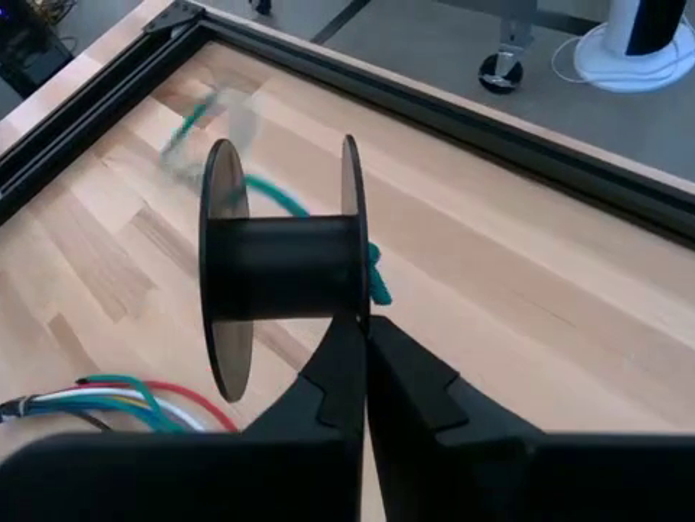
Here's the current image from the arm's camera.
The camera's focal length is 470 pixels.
Question: How long would a straight line from the black spool at (287, 270) to the surface at (151, 23) be? I need it in centimetres.
Answer: ~55.2 cm

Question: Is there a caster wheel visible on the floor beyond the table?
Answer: Yes, a caster wheel is visible on the floor beyond the table.

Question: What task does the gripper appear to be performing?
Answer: The gripper appears to be holding up and handling a spool above the table.

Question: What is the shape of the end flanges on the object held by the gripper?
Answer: The end flanges are flat, round discs.

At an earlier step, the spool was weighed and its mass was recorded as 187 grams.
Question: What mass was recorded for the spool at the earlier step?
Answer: The recorded mass of the spool was 187 grams.

